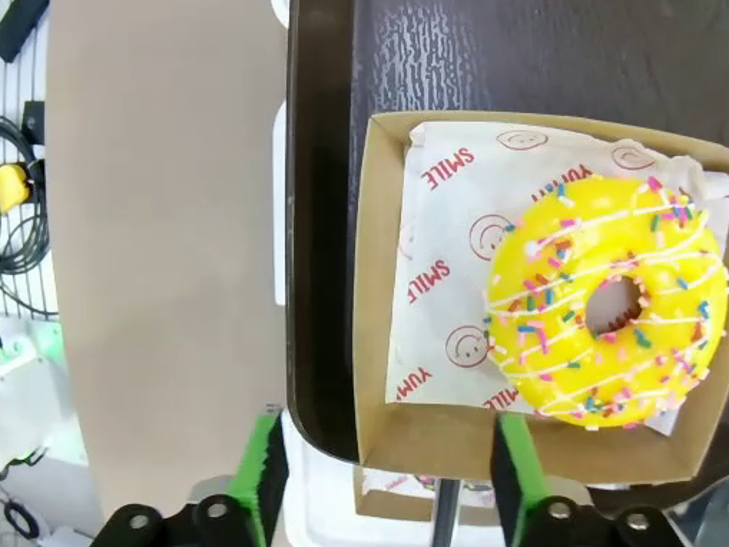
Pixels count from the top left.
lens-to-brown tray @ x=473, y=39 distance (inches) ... 14
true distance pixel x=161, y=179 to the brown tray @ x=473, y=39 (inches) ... 11
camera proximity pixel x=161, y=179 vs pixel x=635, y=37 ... pixel x=635, y=37
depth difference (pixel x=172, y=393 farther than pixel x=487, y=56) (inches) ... 5
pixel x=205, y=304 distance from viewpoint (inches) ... 18
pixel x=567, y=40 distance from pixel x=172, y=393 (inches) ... 19
